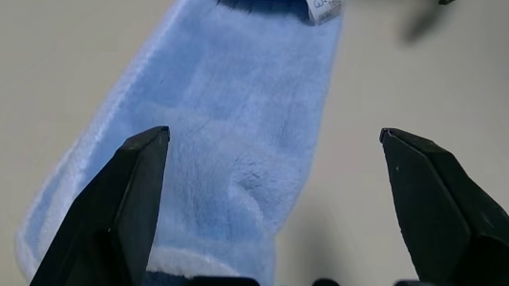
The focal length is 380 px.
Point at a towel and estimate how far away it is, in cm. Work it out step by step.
Location: (232, 71)
Edge pixels: (128, 66), (307, 176)
Span in pixels = √((307 - 128)² + (176 - 66)²) = 210 px
Actual span ≈ 11.4 cm
Depth = focal length × actual span / span in pixels = 380 × 11.4 / 210 = 20.6 cm
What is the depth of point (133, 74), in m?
0.208
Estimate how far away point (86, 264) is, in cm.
6.9
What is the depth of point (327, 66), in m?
0.223
